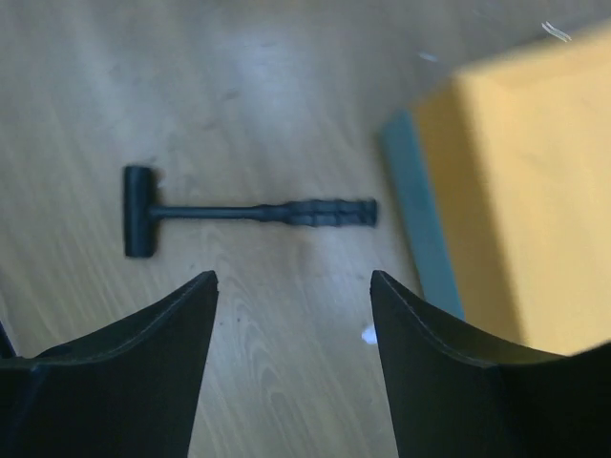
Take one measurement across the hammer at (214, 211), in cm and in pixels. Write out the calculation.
Actual size: about 19.8 cm
Opposite edges: (123, 211), (376, 211)
Size in pixels = 376 - 123 = 253 px
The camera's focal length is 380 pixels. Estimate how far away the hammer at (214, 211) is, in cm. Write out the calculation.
Depth = focal length * actual size / size in pixels = 380 * 19.8 / 253 = 29.7 cm
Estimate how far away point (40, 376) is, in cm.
5.2
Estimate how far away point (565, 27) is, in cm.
31.5
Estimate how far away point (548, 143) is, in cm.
17.4
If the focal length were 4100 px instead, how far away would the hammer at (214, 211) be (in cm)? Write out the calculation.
Depth = focal length * actual size / size in pixels = 4100 * 19.8 / 253 = 320.9 cm
